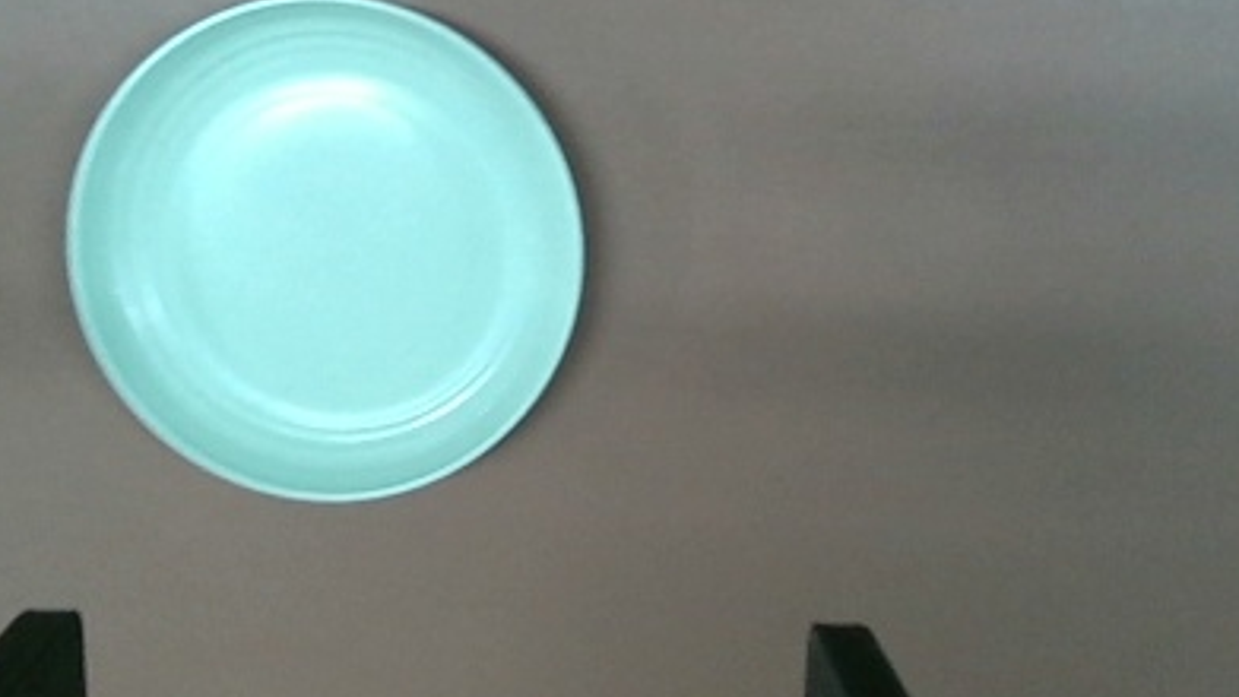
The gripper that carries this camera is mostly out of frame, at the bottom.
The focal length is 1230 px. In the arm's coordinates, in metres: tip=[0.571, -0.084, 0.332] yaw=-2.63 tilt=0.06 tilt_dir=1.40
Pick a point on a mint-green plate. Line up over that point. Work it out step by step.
Mint-green plate: pixel (327, 229)
Where the gripper would land: (530, 272)
Gap right in the image: about -0.081 m
Gap up in the image: about 0.017 m
Image right, in the arm's axes = (cos(yaw), sin(yaw)) = (cos(-2.63), sin(-2.63)) = (-0.872, -0.490)
Image up, in the arm's axes = (-sin(yaw), cos(yaw)) = (0.490, -0.872)
Move = gap right * image right + gap up * image up = -0.081 * (-0.872, -0.490) + 0.017 * (0.490, -0.872) = (0.079, 0.025) m
New position = tip + move = (0.571, -0.084) + (0.079, 0.025) = (0.650, -0.059) m
Length of the move = sqrt(0.079^2 + 0.025^2) = 0.083 m
Lined up to begin with (within 0.02 m)? 0.083 >= 0.02, so no
